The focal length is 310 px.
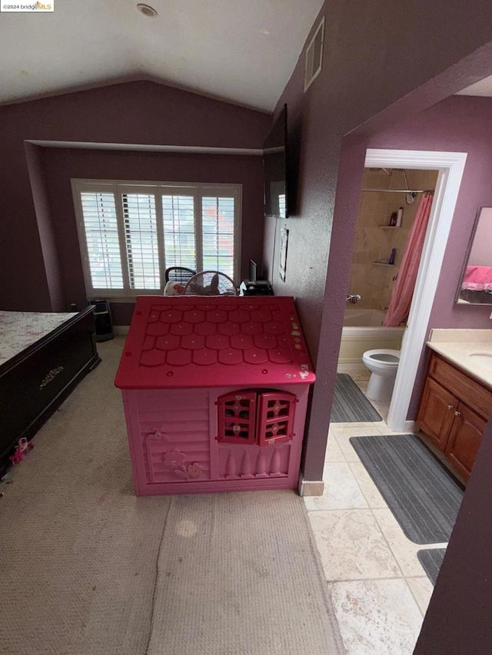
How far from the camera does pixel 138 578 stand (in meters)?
1.50

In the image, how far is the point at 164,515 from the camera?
5.97 ft

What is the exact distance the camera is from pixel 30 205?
11.4 ft

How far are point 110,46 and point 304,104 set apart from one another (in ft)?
5.96

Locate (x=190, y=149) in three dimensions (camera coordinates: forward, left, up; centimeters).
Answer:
(348, 63, 201)

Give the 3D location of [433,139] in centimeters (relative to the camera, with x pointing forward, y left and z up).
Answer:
(188, -114, 114)

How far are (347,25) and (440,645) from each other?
197cm

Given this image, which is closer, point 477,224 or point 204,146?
point 477,224

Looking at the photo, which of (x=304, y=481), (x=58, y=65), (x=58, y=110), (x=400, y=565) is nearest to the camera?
(x=400, y=565)

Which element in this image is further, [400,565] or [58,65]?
[58,65]

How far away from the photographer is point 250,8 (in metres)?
1.64

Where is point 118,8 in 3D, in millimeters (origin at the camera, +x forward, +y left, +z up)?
(1964, 808, 2027)

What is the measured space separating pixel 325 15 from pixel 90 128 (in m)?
2.76

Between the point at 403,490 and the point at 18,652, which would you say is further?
the point at 403,490

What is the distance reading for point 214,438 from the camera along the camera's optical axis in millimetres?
1827

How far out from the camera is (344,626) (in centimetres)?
135

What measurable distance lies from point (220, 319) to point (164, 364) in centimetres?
48

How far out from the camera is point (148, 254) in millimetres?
4086

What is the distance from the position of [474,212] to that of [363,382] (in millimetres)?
1917

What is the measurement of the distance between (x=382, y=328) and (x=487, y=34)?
10.5 ft

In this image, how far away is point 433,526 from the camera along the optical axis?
1798 mm

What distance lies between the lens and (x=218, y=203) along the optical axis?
3.92 m

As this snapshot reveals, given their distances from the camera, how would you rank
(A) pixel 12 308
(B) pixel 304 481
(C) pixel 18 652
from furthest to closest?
1. (A) pixel 12 308
2. (B) pixel 304 481
3. (C) pixel 18 652
